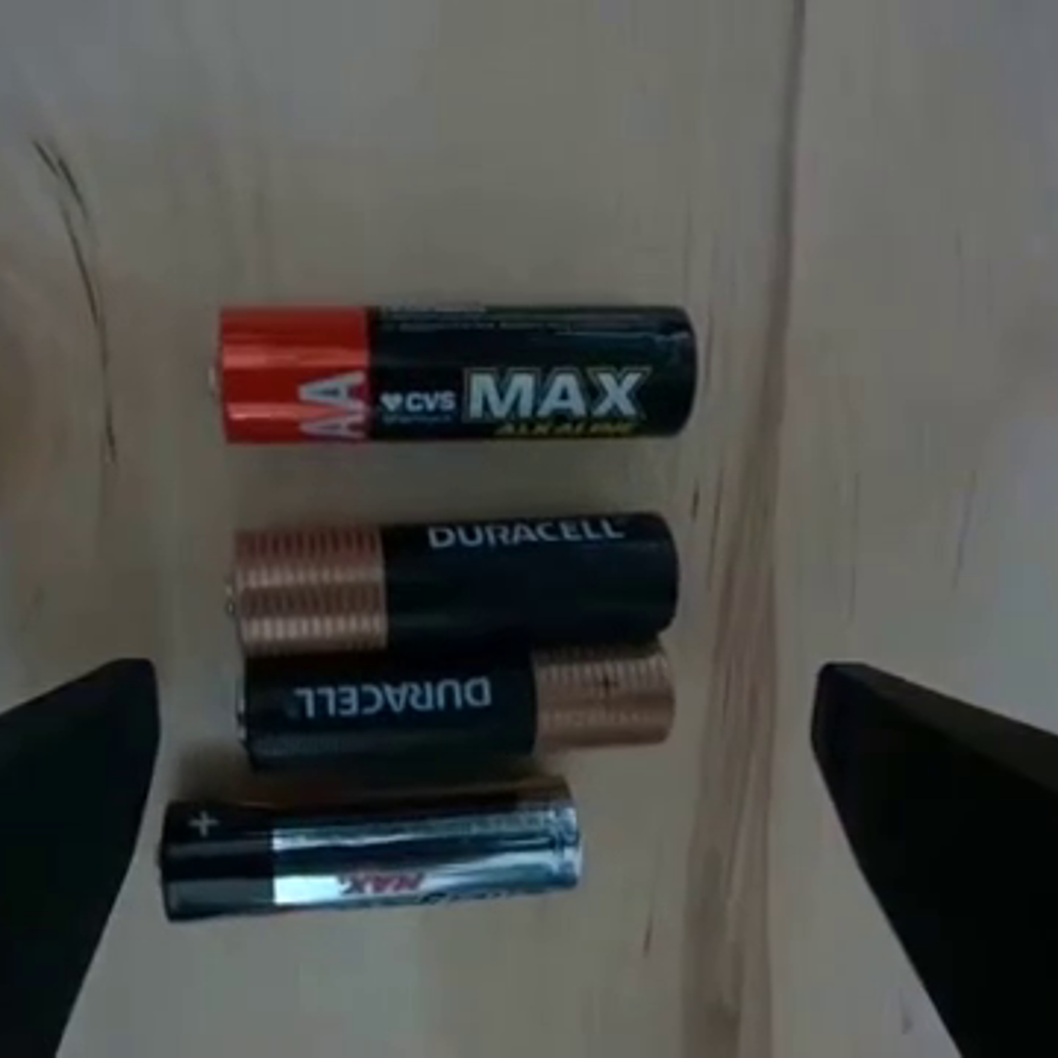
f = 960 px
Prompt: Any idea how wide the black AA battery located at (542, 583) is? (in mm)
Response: 13 millimeters

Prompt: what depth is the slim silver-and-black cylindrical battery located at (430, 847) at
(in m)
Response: 0.113 meters.

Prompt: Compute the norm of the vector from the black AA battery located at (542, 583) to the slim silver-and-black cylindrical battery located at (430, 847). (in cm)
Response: Somewhere around 3.5 centimeters.

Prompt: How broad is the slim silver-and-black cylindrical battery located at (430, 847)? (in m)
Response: 0.013 meters wide.

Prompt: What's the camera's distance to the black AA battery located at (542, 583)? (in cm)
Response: It's 10.4 centimeters away.

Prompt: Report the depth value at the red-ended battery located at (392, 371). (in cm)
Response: 9.6 centimeters or so.

